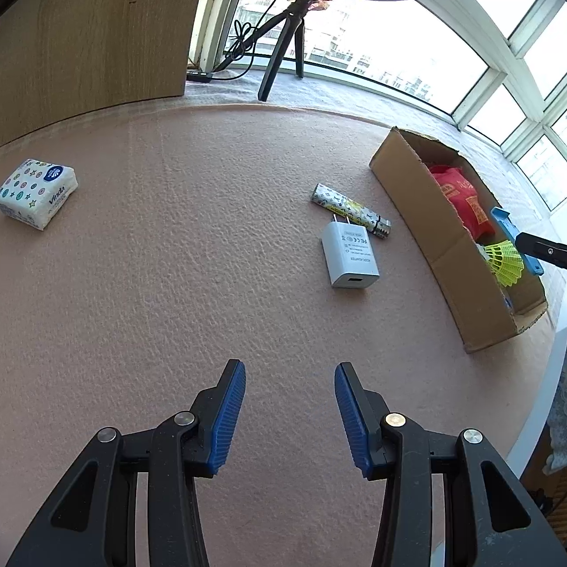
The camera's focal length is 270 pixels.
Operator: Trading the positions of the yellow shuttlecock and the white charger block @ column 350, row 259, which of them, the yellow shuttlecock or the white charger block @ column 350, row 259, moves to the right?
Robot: the white charger block
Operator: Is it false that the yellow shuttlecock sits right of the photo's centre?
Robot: no
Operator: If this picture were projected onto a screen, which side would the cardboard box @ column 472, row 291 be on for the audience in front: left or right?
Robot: right
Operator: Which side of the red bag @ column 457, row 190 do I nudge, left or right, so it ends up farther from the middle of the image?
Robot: left
